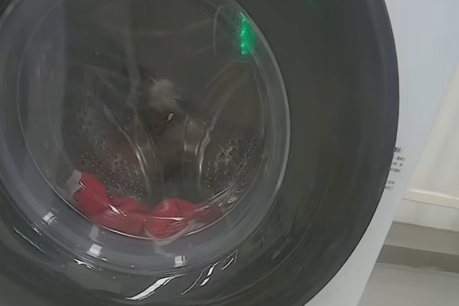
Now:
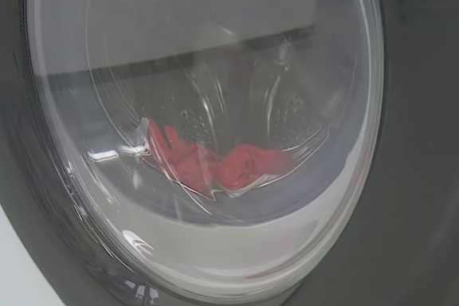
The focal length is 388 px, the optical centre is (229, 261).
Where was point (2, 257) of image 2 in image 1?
out of view
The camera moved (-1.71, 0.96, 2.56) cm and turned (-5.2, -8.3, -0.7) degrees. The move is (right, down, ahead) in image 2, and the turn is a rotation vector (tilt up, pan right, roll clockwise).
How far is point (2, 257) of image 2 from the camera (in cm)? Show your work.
Same point in image 1: out of view, so can't triangulate
Estimated depth: about 48.1 cm
